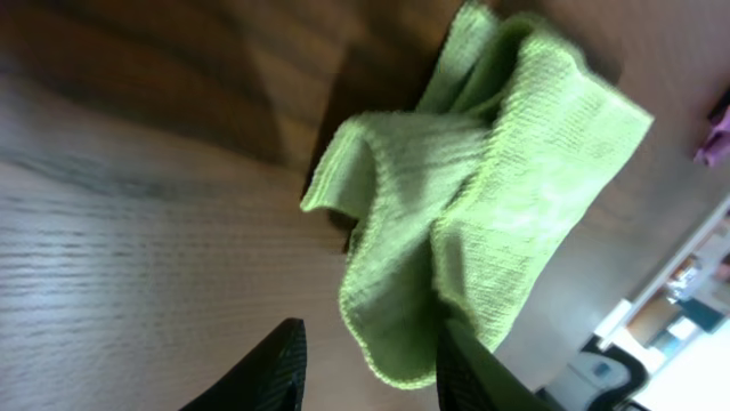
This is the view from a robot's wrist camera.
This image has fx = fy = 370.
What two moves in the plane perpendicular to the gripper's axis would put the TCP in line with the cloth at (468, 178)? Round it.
To center the cloth at (468, 178) on the tool axis, the gripper moves 3 cm to the right and 3 cm up.
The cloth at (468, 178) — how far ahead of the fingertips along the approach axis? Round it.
About 4 cm, forward only.
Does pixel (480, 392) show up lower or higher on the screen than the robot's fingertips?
In the picture, pixel (480, 392) appears lower than the robot's fingertips.
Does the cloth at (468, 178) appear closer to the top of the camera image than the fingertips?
Yes.
